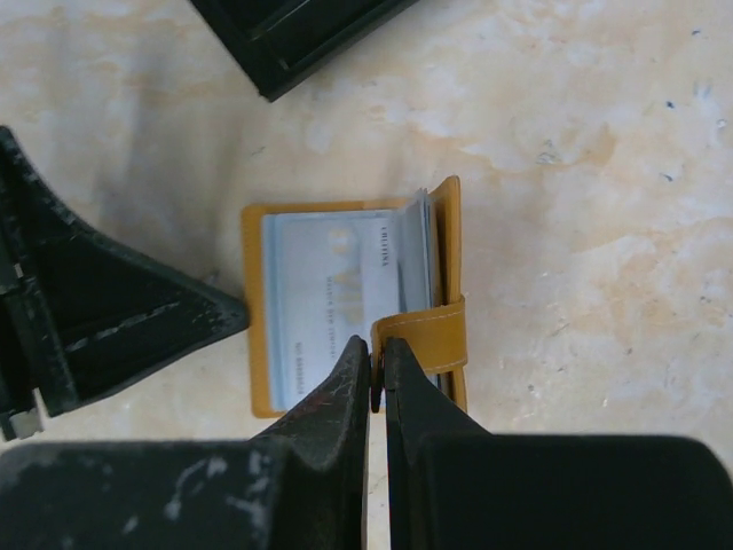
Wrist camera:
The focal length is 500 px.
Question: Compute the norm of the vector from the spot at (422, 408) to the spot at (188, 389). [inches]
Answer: 7.7 in.

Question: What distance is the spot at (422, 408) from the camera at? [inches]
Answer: 3.5 in.

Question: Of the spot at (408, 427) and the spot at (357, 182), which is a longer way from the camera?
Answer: The spot at (357, 182).

